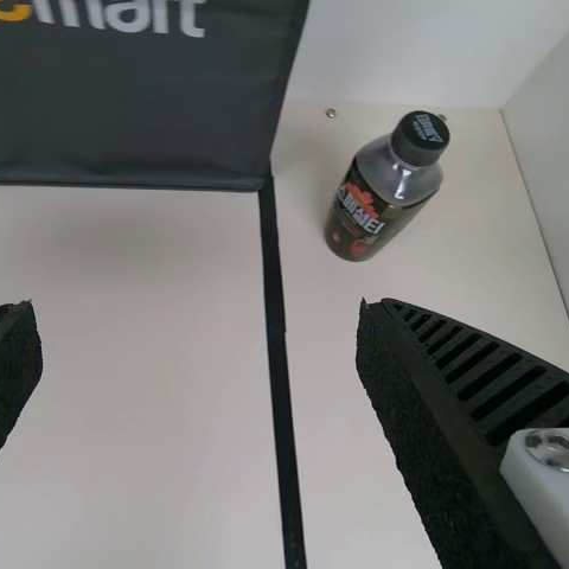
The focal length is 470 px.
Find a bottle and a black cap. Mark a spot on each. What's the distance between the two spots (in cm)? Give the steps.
Bottle: pixel (392, 177), depth ≈ 36.3 cm
Black cap: pixel (422, 133), depth ≈ 34.2 cm
Offset in the image plane ≈ 3.1 cm
Depth offset = 36.3 - 34.2 = 2.1 cm
Total distance = sqrt(offset in the image plane^2 + depth offset^2) = sqrt(3.1^2 + 2.1^2) = 3.7 cm
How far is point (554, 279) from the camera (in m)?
0.500
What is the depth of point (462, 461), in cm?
6.7
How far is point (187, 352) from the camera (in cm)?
42.7
